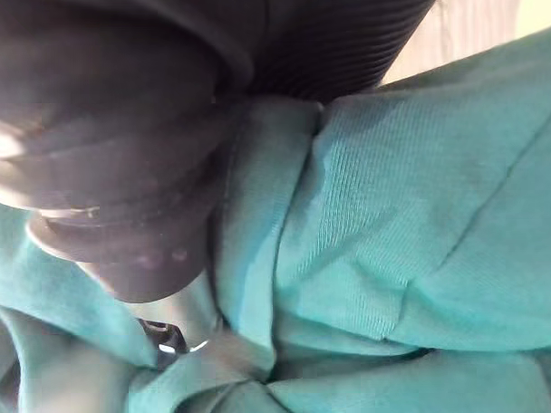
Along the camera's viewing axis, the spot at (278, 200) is 0.065m out.
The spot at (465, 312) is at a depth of 0.064m.
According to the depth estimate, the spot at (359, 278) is 0.066m from the camera.
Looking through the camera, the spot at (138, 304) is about 0.063m away.
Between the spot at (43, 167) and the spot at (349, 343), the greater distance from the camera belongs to the spot at (349, 343).
